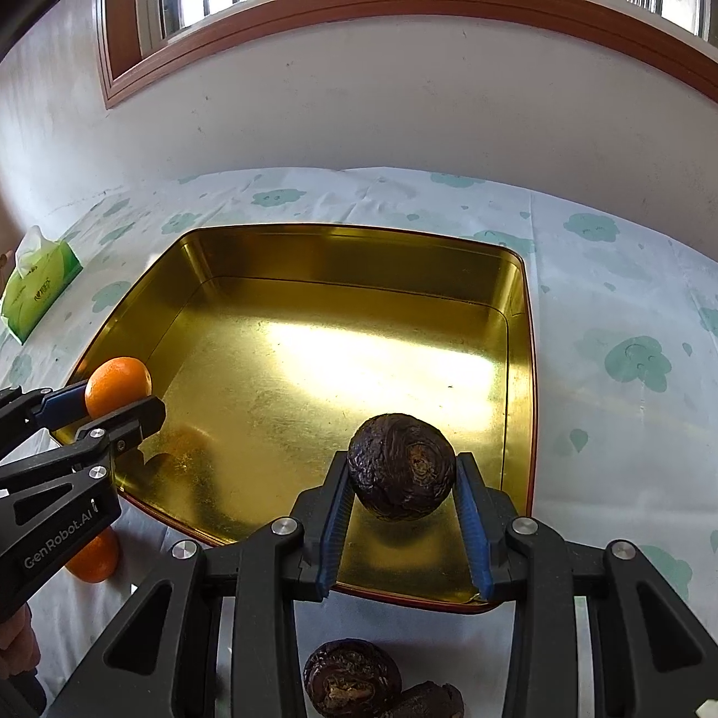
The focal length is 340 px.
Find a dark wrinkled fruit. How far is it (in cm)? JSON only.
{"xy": [400, 459], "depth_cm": 10.4}
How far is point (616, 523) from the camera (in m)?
0.134
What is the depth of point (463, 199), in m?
0.309
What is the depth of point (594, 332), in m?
0.207
